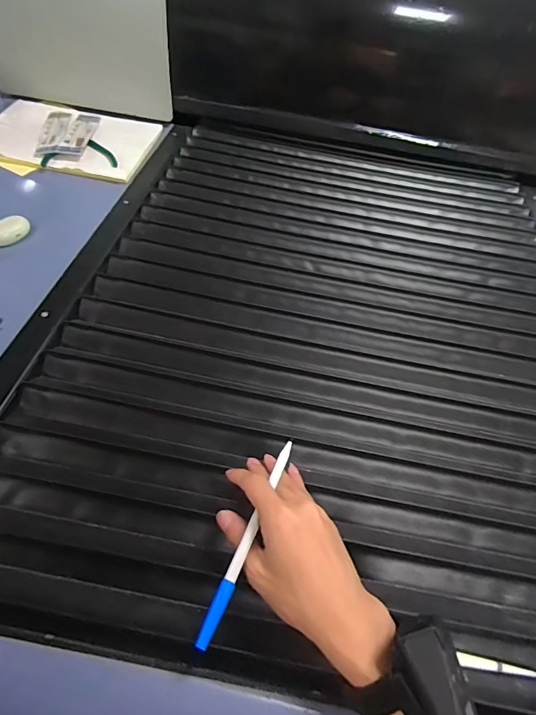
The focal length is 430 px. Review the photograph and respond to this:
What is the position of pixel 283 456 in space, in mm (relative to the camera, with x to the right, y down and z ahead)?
(14, 89, 388)

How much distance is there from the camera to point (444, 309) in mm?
661

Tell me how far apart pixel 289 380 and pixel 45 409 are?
0.285 m

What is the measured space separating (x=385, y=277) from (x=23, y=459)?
0.574 metres

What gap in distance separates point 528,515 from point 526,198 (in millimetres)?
698

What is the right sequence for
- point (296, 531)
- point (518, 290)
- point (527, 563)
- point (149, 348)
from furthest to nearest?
point (518, 290)
point (149, 348)
point (527, 563)
point (296, 531)

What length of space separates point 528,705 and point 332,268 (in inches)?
22.55

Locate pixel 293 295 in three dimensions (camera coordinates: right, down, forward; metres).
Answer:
(0.040, -0.094, 0.659)

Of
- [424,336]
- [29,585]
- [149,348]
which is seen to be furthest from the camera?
[424,336]

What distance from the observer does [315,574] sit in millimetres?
316

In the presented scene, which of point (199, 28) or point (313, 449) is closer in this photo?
point (313, 449)

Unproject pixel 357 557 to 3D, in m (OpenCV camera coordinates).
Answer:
(0.087, 0.195, 0.421)

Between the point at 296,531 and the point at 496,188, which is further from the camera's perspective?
the point at 496,188

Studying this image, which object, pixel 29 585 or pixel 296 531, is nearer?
pixel 296 531

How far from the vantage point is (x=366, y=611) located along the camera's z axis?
0.314 m

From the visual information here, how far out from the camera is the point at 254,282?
660 mm

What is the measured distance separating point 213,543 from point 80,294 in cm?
38.0

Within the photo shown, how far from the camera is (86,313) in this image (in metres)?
0.572

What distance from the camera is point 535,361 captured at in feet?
1.995

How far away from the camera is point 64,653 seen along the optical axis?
351 millimetres

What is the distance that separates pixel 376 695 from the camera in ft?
0.944

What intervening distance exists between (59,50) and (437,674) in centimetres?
120.9

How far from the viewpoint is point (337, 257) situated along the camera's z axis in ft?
2.409
